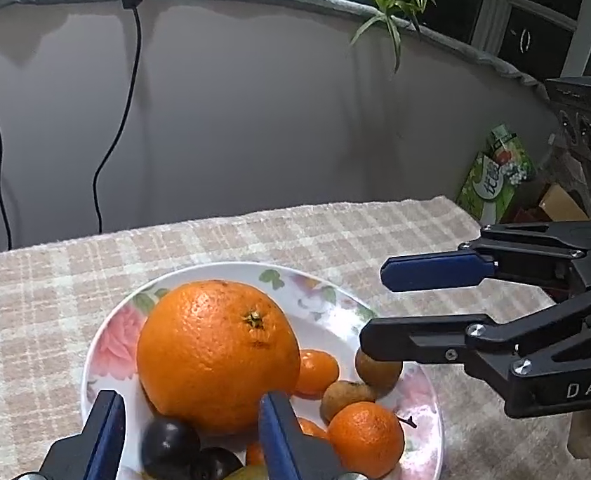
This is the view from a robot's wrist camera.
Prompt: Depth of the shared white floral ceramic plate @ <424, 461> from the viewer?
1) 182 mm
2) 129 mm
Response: 1)

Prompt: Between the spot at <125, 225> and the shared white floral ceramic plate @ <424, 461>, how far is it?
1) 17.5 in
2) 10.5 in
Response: 1)

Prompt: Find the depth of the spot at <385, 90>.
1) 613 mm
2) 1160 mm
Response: 1)

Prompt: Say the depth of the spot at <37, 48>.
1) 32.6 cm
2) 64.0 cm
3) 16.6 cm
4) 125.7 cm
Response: 1)

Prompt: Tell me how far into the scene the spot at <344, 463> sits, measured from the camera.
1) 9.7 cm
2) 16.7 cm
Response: 2)

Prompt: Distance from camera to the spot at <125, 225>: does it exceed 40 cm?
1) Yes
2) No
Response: 1)

